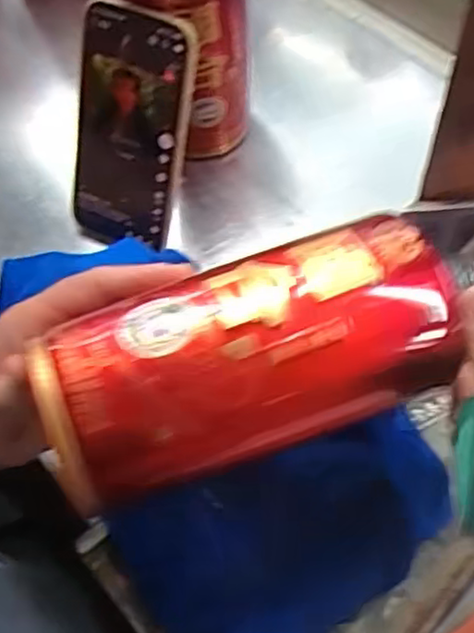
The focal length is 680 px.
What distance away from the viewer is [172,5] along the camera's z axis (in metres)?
0.39

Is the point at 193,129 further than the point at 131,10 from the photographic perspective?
Yes

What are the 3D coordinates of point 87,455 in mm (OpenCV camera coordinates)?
(-54, 50, 252)

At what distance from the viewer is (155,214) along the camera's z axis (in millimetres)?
448

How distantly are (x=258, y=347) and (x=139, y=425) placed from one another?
5.1cm

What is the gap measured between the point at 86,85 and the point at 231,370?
0.25 metres

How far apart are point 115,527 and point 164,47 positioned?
0.26 metres

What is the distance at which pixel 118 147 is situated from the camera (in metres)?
0.43

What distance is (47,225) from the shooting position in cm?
48.5

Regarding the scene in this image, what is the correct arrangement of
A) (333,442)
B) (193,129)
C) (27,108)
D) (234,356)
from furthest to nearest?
(27,108) → (193,129) → (333,442) → (234,356)

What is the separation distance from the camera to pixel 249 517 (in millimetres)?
366

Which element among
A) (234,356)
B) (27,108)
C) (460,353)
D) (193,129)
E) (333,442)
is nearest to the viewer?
(234,356)

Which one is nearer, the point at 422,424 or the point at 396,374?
the point at 396,374

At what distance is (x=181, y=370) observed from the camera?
251mm

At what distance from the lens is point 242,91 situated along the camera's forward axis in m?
0.47

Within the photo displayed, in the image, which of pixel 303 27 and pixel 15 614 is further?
pixel 303 27

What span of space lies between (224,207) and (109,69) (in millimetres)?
131

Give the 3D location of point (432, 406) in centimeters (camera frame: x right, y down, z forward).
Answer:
(11.6, 5.3, 40.3)

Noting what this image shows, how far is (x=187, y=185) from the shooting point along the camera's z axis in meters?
0.50

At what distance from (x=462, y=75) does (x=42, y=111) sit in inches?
14.37

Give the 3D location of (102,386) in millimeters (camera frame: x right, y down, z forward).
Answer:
(-48, 25, 247)

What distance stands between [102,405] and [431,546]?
0.22m

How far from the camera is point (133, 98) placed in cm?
40.6
